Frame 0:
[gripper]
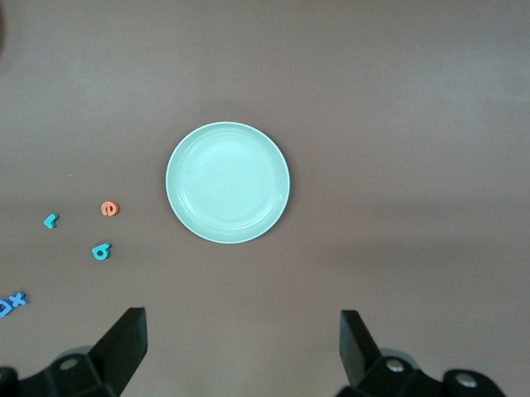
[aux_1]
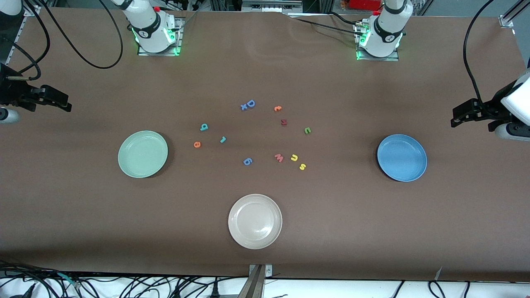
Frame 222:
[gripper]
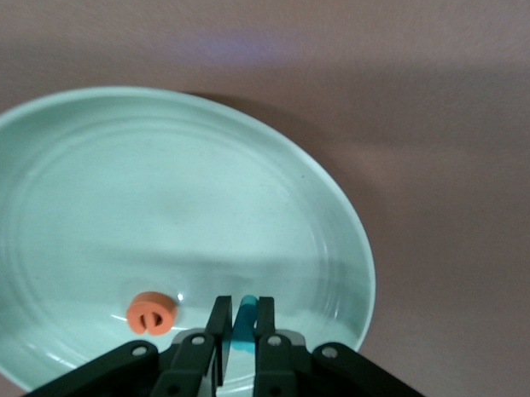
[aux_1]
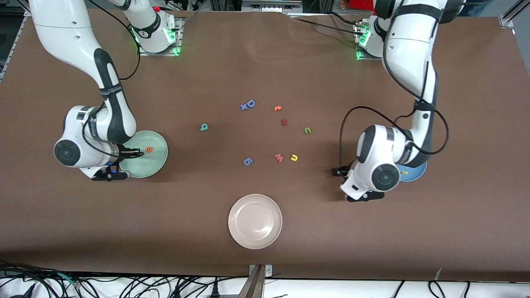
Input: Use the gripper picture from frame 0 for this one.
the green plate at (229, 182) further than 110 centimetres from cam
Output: nope
